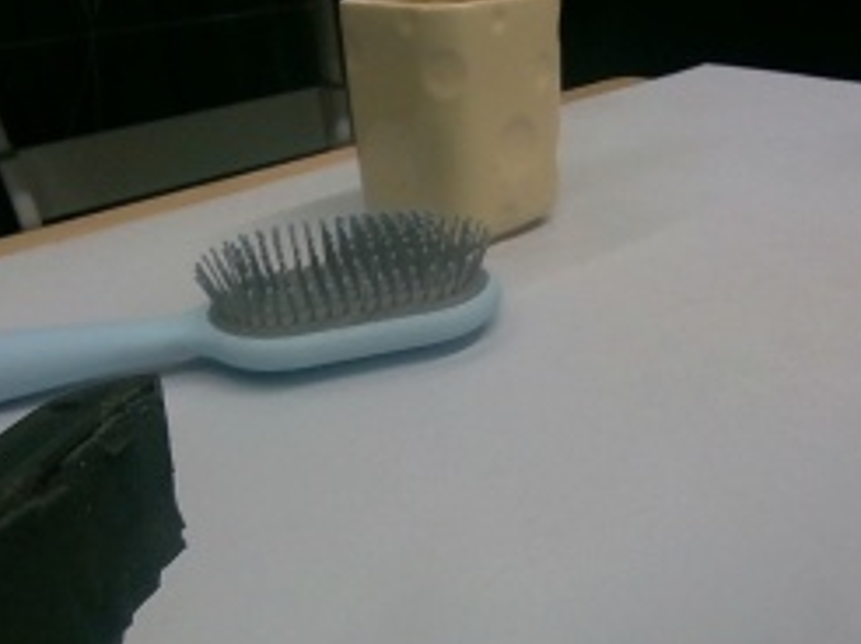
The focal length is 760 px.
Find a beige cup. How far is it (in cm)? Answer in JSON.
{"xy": [453, 40], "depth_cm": 31.8}
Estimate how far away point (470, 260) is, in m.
0.301
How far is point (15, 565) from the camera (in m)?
0.065
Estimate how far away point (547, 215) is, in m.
0.414
